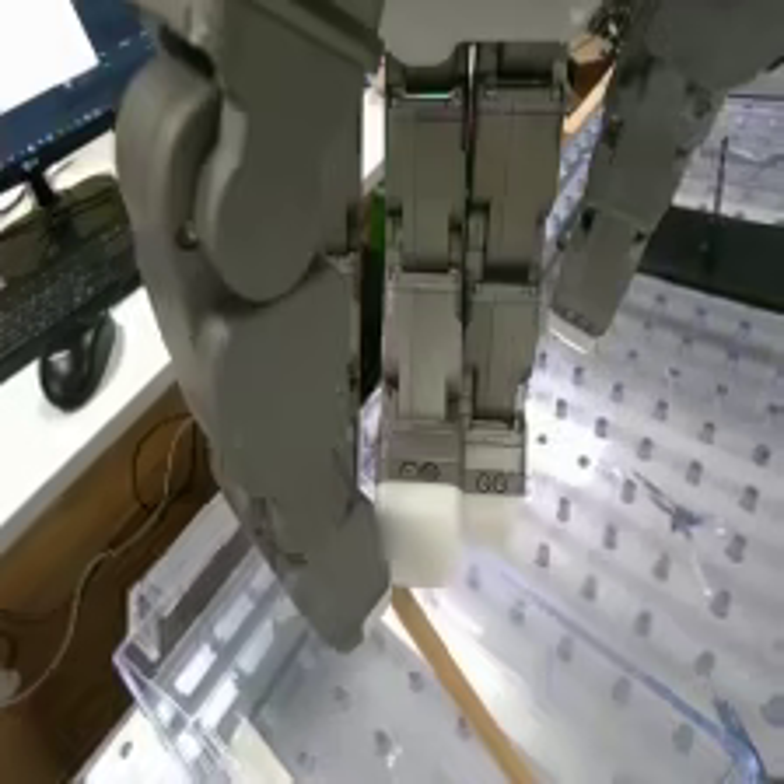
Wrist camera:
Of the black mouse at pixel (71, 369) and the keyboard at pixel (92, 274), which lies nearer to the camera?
The black mouse
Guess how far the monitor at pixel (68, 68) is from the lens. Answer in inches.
About 26.9 inches
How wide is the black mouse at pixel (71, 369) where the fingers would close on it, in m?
About 0.060 metres
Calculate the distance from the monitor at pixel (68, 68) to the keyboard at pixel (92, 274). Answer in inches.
About 10.1 inches
